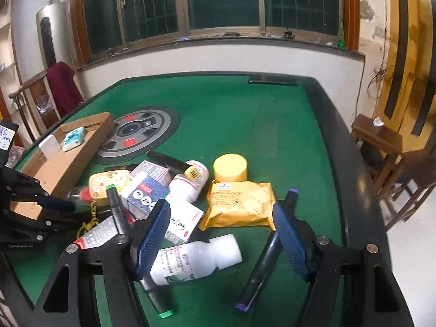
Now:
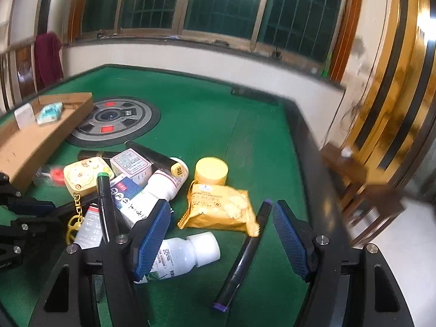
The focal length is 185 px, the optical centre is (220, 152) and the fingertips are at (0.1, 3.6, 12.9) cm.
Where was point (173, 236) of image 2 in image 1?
[194, 240]
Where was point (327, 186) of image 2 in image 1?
[359, 164]
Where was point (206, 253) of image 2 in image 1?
[226, 256]
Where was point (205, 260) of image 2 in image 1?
[226, 262]
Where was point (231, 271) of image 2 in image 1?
[254, 270]
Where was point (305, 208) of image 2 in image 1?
[335, 192]
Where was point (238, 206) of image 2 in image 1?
[259, 200]
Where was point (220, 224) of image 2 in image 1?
[242, 222]
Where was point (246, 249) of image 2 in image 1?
[270, 245]
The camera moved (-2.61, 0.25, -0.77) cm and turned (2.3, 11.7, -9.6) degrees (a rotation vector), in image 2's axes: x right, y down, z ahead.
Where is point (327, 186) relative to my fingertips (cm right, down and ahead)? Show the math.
In image 1: (359, 164)
Lens distortion: too large to triangulate
Depth ≈ 27.8 cm
Right of the camera ≈ 18.7 cm
Down from the camera ≈ 5.8 cm
Offset = (right, down, depth) - fingertips = (18.7, 5.8, 27.8) - (0.1, 3.6, 12.9) = (18.6, 2.2, 14.9) cm
Between the fingers? no
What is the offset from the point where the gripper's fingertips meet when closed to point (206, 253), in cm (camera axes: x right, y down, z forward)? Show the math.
In image 1: (226, 256)
Lens distortion: large, but it mostly cancels out here
Corrected for the turn = (226, 256) rotated by (-2.3, -11.7, 9.6) degrees = (169, 265)
Parallax in x = 169 - 206 = -37 px
Pixels from centre = 169 - 220 = -51 px
Depth = (focal length × move right - pixels from centre × move ahead) / parallax = (185 × (-2.61) - (-51) × (-0.77)) / (-37) = (-482.85 - 39.27) / (-37) = -522.12 / (-37) = 14.1 cm
Right of the camera ≈ -1.2 cm
Down from the camera ≈ 8.6 cm
Offset = (right, down, depth) - fingertips = (-1.2, 8.6, 14.1) - (0.1, 3.6, 12.9) = (-1.3, 5.0, 1.2) cm
Between the fingers? no
